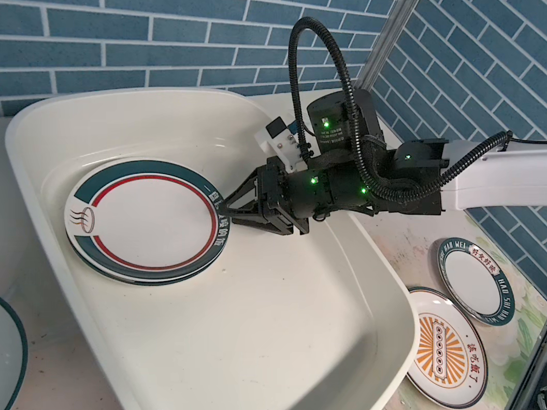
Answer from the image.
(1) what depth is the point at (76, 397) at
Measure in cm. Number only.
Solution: 35.9
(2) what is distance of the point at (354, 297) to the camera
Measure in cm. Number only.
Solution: 48.4
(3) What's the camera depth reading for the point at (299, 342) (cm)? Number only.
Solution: 43.6
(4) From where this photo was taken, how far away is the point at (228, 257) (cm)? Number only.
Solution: 48.1
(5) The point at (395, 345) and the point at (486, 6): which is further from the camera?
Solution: point at (486, 6)
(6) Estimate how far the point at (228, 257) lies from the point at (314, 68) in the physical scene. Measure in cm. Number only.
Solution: 52.4
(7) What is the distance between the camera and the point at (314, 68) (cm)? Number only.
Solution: 82.8
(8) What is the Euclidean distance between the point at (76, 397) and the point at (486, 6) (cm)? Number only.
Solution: 91.6
